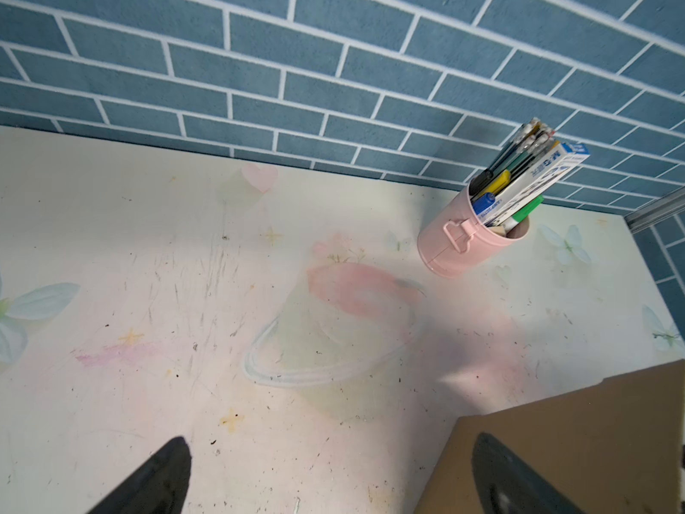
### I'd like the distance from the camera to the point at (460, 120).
0.440 metres

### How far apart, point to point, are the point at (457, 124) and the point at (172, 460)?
0.489 metres

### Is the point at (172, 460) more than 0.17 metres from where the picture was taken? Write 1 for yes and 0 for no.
0

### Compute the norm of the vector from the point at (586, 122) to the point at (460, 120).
0.197 metres

